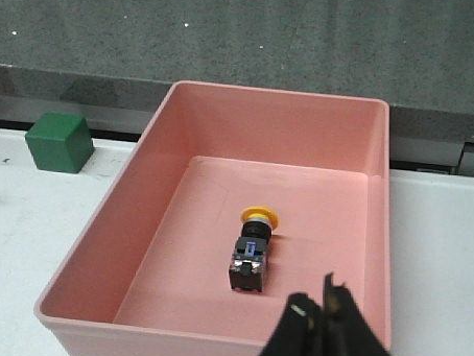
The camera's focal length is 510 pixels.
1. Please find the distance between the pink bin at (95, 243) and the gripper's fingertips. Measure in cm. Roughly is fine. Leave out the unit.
35
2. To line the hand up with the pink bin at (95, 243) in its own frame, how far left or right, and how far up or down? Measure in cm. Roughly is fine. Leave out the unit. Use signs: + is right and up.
(-18, -11)
